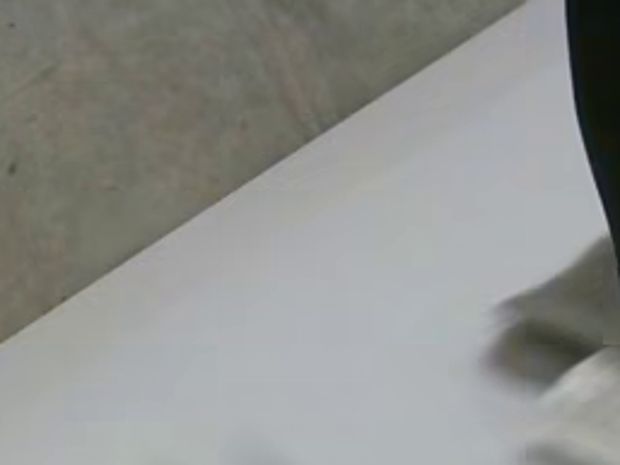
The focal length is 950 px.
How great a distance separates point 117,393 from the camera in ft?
1.522

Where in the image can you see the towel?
[592,391]

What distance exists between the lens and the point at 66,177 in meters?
0.665

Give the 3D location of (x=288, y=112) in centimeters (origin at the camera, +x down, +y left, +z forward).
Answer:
(-8.9, 1.8, 72.3)

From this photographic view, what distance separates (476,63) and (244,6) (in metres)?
0.170

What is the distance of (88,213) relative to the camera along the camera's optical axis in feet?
2.211

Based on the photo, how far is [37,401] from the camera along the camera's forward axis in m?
0.512

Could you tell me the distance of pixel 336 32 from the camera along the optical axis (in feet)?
2.391

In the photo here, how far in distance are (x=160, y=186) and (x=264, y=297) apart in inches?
9.33

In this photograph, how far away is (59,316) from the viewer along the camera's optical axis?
65.0 centimetres

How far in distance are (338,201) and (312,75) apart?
0.621 ft

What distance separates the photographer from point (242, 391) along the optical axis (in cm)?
39.5

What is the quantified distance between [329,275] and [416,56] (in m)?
0.338

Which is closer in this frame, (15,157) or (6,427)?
(6,427)

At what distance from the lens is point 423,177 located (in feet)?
1.731

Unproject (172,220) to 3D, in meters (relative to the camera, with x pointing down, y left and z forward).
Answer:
(-0.008, 0.102, 0.697)
